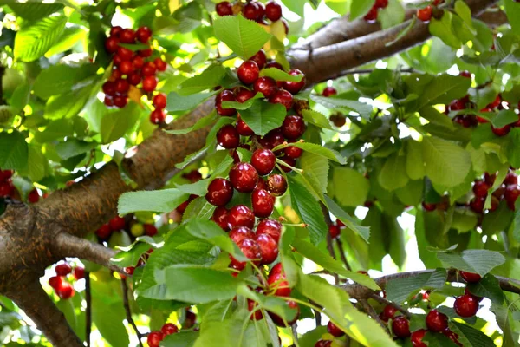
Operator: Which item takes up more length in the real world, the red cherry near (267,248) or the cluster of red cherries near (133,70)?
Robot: cluster of red cherries
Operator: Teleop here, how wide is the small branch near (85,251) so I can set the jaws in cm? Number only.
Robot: 1.9
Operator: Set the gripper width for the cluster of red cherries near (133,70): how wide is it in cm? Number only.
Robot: 8.6
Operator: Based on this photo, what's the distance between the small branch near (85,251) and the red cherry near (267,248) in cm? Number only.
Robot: 34.0
